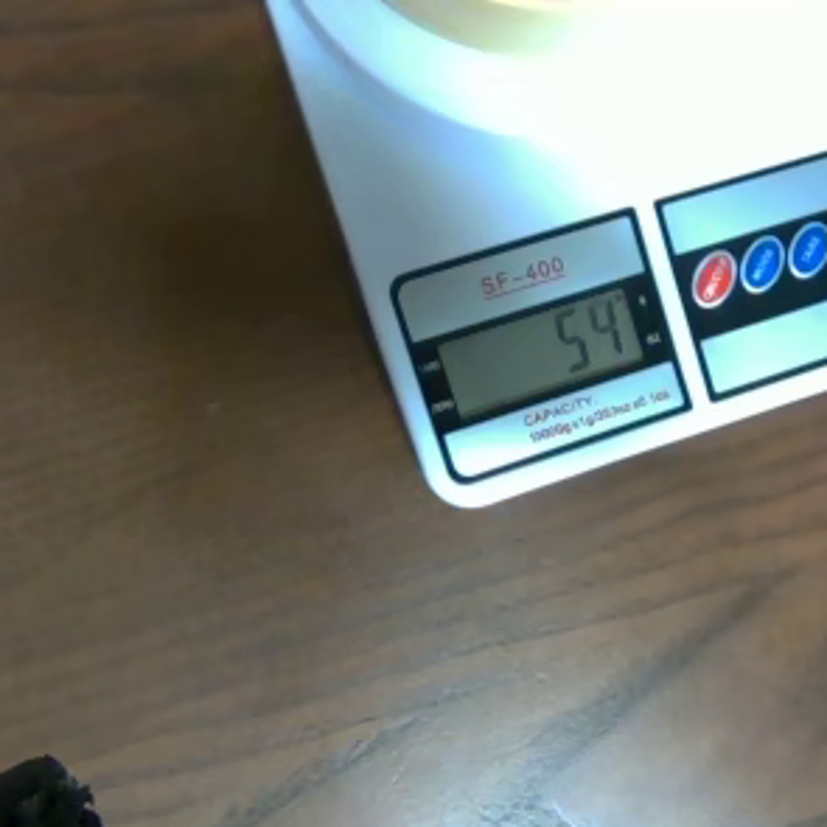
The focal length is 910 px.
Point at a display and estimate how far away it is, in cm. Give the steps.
Pixel: (567, 346)
Endpoints: (448, 385), (632, 324)
Apparent span = sqrt((632 - 448)**2 + (385 - 324)**2) = 194 px
Real span ~ 5.1 cm
Distance from the camera = focal length * real span / apparent span = 910 * 5.1 / 194 = 23.9 cm
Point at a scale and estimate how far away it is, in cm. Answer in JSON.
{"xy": [618, 186], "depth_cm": 23.7}
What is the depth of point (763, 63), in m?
0.24
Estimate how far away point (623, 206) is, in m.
0.24
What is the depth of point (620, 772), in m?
0.26
